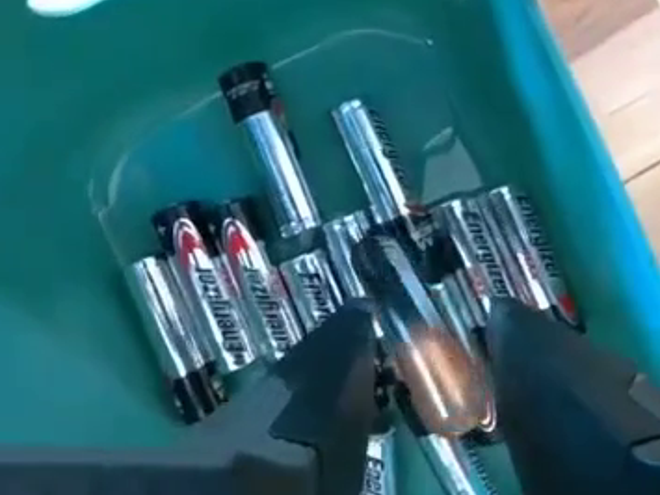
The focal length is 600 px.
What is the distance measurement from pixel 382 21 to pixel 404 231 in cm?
6.0

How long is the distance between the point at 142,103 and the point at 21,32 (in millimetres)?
48

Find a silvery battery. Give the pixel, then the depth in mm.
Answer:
[463, 484], 171 mm

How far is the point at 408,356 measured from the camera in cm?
16.2

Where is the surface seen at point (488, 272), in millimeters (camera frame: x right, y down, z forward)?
(44, 7, 165)

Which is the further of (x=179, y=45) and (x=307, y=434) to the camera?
(x=179, y=45)

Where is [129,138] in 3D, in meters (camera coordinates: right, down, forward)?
(-0.057, -0.032, 0.178)

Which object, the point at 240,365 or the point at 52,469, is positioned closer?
the point at 52,469

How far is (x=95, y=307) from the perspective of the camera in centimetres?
17.1

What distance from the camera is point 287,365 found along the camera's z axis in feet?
0.256

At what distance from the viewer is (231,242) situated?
0.170 m

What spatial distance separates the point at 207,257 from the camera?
0.558 ft

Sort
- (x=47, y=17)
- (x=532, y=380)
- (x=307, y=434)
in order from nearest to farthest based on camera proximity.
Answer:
(x=307, y=434), (x=532, y=380), (x=47, y=17)

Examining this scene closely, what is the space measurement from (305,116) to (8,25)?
0.077 m

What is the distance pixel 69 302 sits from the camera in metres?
0.166

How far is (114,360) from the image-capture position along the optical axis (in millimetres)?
172

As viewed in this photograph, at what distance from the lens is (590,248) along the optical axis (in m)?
0.148

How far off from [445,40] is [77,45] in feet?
0.305
